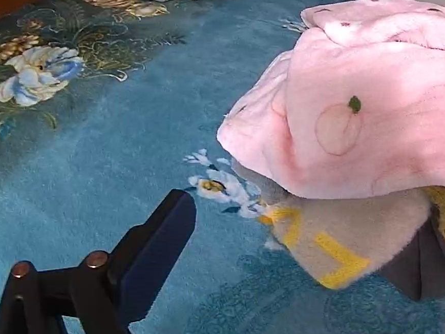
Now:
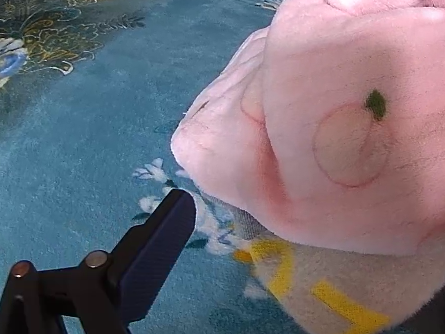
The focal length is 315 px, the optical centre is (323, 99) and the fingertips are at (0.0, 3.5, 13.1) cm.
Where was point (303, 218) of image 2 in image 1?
[306, 177]
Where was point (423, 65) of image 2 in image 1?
[385, 80]
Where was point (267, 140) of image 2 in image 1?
[287, 127]
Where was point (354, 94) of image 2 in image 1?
[341, 97]
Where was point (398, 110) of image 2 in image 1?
[368, 107]
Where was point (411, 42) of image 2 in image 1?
[379, 65]
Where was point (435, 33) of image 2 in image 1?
[394, 59]
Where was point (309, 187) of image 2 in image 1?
[311, 156]
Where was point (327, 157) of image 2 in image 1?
[323, 136]
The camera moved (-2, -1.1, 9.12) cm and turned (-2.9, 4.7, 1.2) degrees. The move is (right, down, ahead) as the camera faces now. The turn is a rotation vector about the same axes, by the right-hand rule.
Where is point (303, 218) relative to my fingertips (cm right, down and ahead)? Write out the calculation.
Match in image 1: (306, 177)
Lens distortion: small
With the camera's turn undone = (306, 177) rotated by (2.9, -4.7, -1.2) degrees = (282, 161)
Shift in y = 161 - 218 = -57 px
Pixels from centre = 161 - 99 = 62 px
Depth = (focal length * move down - pixels from centre * move ahead) / shift = (315 * (-1.1) - 62 * 9.12) / (-57) = (-346.5 - 565.44) / (-57) = -911.94 / (-57) = 16.0 cm
Right of the camera: about -1.1 cm
Down from the camera: about 6.4 cm
Offset = (right, down, depth) - fingertips = (-1.1, 6.4, 16.0) - (0.0, 3.5, 13.1) = (-1.1, 2.9, 2.9) cm
If I closed now, would that point be between the fingertips? no
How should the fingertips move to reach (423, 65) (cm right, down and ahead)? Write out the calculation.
Match in image 1: (385, 80)
Lens distortion: small
With the camera's turn undone = (385, 80) rotated by (2.9, -4.7, -1.2) degrees = (358, 63)
Shift in x = 358 - 423 = -65 px
Pixels from centre = 358 - 323 = 35 px
Depth = (focal length * move right - pixels from centre * move ahead) / shift = (315 * (-2) - 35 * 9.12) / (-65) = (-630 - 319.2) / (-65) = -949.2 / (-65) = 14.6 cm
Right of the camera: about 4.8 cm
Down from the camera: about -1.6 cm
Offset = (right, down, depth) - fingertips = (4.8, -1.6, 14.6) - (0.0, 3.5, 13.1) = (4.8, -5.1, 1.5) cm
If I closed now, would that point be between the fingertips? no
